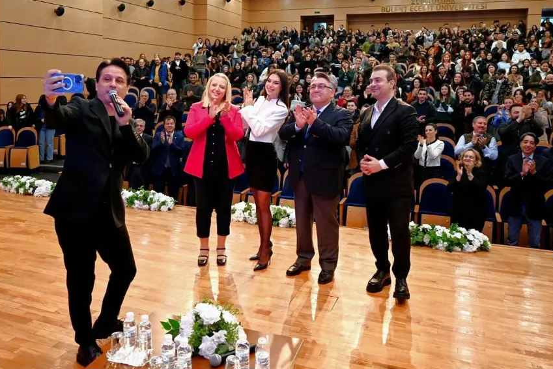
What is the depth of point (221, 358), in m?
1.878
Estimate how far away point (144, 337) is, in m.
1.929
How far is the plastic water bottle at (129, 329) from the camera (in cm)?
193.5
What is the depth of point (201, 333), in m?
1.986
